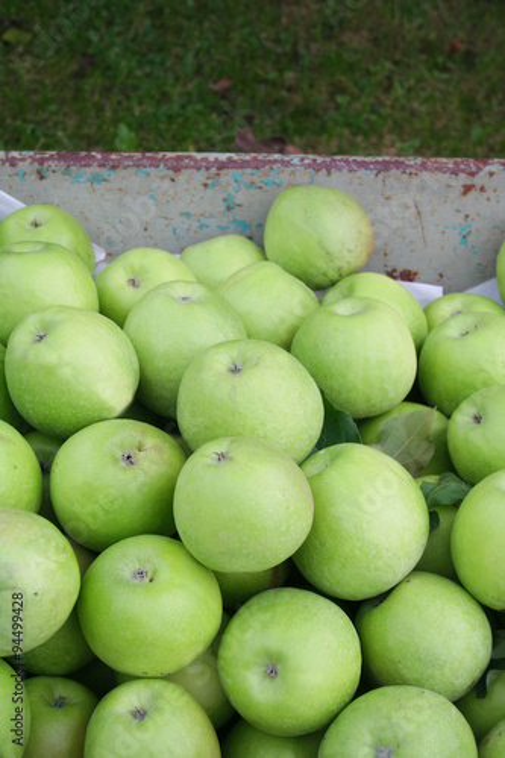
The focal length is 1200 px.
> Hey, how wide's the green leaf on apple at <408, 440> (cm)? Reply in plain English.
The breadth of the green leaf on apple at <408, 440> is about 3.2 centimetres.
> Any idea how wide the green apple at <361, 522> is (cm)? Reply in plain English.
The green apple at <361, 522> is roughly 7.9 centimetres across.
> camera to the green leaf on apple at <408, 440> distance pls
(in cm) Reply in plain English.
In this image, the depth of the green leaf on apple at <408, 440> is roughly 69.0 centimetres.
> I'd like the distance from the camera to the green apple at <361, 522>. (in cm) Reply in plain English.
The range from the camera to the green apple at <361, 522> is 60.1 centimetres.
